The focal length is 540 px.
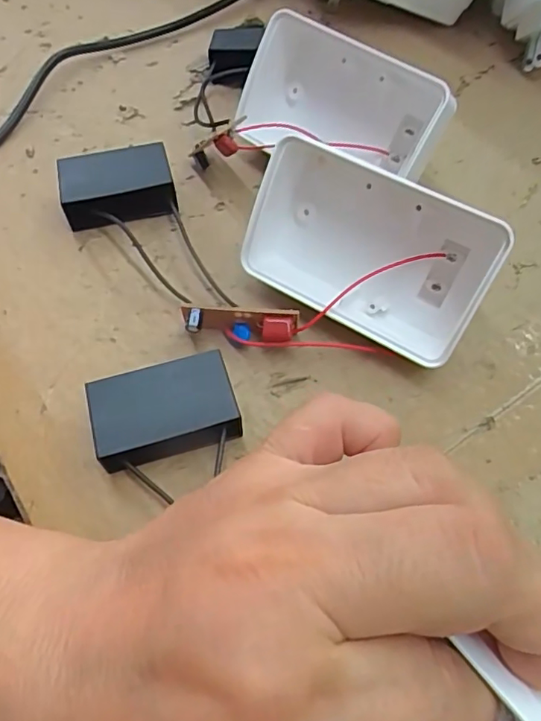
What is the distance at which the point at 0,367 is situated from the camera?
0.21 metres

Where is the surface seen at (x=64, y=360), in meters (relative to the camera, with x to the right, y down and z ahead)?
(-0.081, 0.000, 0.213)

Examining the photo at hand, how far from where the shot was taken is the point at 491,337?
215 millimetres

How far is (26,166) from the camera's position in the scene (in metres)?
0.27

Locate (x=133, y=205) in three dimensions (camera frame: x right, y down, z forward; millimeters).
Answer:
(-61, -69, 241)

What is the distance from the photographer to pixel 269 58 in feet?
0.81

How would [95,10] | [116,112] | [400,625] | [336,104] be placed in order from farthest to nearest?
[95,10], [116,112], [336,104], [400,625]

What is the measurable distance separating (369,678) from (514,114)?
0.938 ft

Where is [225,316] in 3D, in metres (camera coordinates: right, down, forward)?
(-0.017, -0.017, 0.209)

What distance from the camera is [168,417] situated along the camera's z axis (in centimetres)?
18.1

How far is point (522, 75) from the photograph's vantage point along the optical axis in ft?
0.99

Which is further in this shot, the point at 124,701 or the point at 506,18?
the point at 506,18

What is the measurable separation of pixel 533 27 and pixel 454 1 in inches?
2.18

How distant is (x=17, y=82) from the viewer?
304mm

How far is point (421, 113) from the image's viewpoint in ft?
0.76

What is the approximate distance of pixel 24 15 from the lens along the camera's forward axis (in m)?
0.34

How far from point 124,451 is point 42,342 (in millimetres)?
71

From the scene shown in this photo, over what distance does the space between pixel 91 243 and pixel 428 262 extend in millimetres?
146

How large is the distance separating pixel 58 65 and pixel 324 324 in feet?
0.73

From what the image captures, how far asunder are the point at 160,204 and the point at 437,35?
20.8cm

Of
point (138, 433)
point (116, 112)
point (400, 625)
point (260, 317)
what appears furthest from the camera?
point (116, 112)

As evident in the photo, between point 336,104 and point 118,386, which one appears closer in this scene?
point 118,386

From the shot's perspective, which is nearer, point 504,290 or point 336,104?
point 504,290
